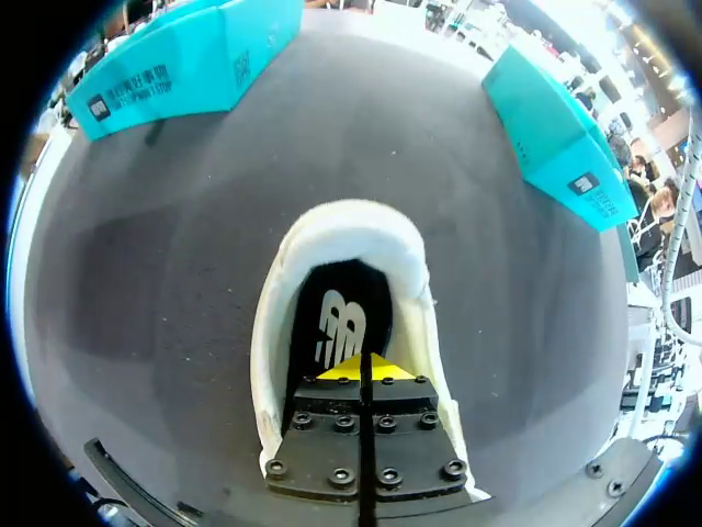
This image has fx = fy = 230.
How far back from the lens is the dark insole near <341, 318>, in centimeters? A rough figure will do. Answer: 11 cm
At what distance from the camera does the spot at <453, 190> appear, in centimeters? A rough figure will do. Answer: 23 cm
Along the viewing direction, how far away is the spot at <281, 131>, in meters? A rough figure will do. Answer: 0.20 m
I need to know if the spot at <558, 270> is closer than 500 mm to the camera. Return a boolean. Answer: true
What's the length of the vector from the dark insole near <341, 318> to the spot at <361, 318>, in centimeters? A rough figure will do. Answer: 1 cm
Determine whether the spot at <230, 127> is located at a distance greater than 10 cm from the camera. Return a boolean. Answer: true
